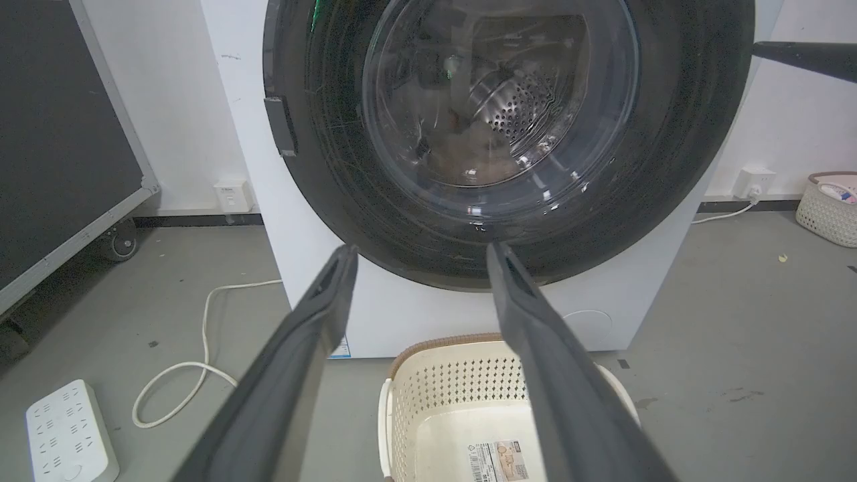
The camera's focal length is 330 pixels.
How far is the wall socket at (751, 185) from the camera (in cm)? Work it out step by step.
True size: about 10.2 cm
Edge pixels: (746, 198), (760, 167)
Apparent size = sqrt((760 - 746)^2 + (198 - 167)^2) = 34 px
Depth = focal length * true size / apparent size = 330 * 10.2 / 34 = 99.0 cm
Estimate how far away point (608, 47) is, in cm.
34.8
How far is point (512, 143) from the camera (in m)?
0.427
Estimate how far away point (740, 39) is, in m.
0.289
